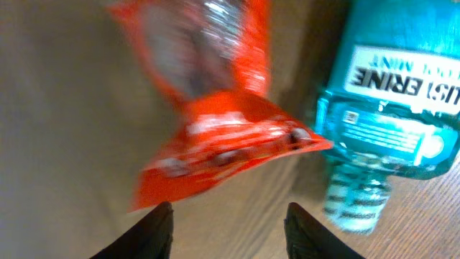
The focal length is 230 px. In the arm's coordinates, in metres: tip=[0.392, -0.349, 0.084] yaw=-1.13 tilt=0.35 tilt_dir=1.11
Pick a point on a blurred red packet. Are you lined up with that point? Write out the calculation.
Blurred red packet: at (216, 137)
Going straight down, the gripper lands at: (253, 157)
Offset right in the image ≈ -0.014 m
Offset up in the image ≈ 0.025 m
Image right, in the arm's axes = (cos(yaw), sin(yaw)) = (cos(-1.13), sin(-1.13)) = (0.427, -0.904)
Image up, in the arm's axes = (-sin(yaw), cos(yaw)) = (0.904, 0.427)
Move = offset right * image right + offset up * image up = -0.014 * (0.427, -0.904) + 0.025 * (0.904, 0.427) = (0.017, 0.023) m
Target = tip + move = (0.392, -0.349) + (0.017, 0.023) = (0.409, -0.326) m
Length of the move = sqrt(0.017^2 + 0.023^2) = 0.029 m
Lined up (within 0.02 m)? 0.029 >= 0.02, so no
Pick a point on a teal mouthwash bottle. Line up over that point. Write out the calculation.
Teal mouthwash bottle: at (388, 108)
Going straight down, the gripper lands at: (253, 157)
Offset right in the image ≈ 0.073 m
Offset up in the image ≈ 0.041 m
Image right, in the arm's axes = (cos(yaw), sin(yaw)) = (cos(-1.13), sin(-1.13)) = (0.427, -0.904)
Image up, in the arm's axes = (-sin(yaw), cos(yaw)) = (0.904, 0.427)
Move = offset right * image right + offset up * image up = 0.073 * (0.427, -0.904) + 0.041 * (0.904, 0.427) = (0.068, -0.048) m
Target = tip + move = (0.392, -0.349) + (0.068, -0.048) = (0.460, -0.397) m
Length of the move = sqrt(0.068^2 + (-0.048)^2) = 0.083 m
Lined up to begin with (within 0.02 m)? 0.083 >= 0.02, so no
